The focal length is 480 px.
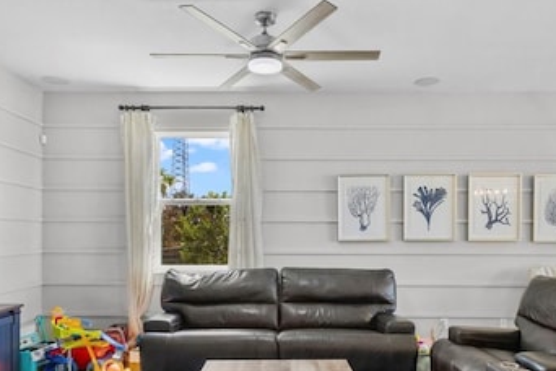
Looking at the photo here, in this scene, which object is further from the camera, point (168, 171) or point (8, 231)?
point (168, 171)

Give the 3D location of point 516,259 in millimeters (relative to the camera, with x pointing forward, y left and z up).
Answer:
(5103, -2502, -796)

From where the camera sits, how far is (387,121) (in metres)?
5.26

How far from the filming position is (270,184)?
5.19m

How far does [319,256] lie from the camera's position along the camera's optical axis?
514 centimetres

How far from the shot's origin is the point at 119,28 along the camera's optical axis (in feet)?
11.9

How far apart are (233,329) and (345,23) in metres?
2.63

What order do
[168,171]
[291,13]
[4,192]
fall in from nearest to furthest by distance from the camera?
[291,13] < [4,192] < [168,171]

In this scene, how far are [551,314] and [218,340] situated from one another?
245cm

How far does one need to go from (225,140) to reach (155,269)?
1572 mm

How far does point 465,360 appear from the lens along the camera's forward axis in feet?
10.6

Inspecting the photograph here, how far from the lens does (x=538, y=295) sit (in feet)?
11.8

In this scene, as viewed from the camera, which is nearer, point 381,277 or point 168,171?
point 381,277

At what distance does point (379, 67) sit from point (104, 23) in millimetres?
2349

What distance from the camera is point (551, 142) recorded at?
5.22 metres

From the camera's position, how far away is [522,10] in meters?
3.43

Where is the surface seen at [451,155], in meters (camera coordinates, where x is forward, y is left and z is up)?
(5.22, -1.82, 0.29)

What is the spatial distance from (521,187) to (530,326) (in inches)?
79.4

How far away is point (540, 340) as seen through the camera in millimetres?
3338

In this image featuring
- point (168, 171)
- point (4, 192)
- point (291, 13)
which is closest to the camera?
point (291, 13)

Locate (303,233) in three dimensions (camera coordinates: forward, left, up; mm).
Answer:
(5161, -266, -529)

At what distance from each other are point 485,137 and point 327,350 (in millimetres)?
2934

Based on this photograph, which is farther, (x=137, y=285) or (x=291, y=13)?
(x=137, y=285)
